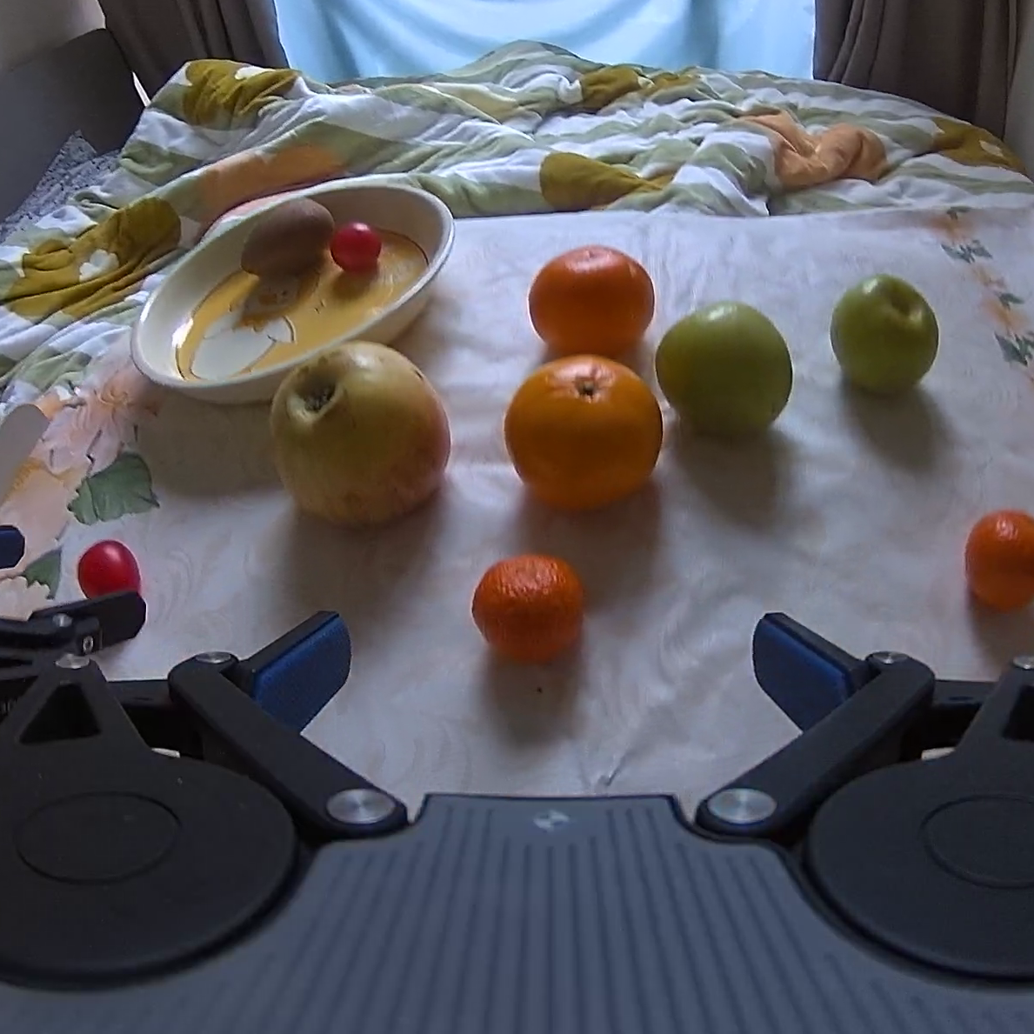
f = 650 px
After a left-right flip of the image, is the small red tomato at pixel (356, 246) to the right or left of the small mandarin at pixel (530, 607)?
right
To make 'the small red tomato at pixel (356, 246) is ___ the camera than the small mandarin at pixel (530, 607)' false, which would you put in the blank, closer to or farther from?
closer to
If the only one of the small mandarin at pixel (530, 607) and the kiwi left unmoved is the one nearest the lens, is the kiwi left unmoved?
no
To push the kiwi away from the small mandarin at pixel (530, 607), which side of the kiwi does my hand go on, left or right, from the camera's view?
right
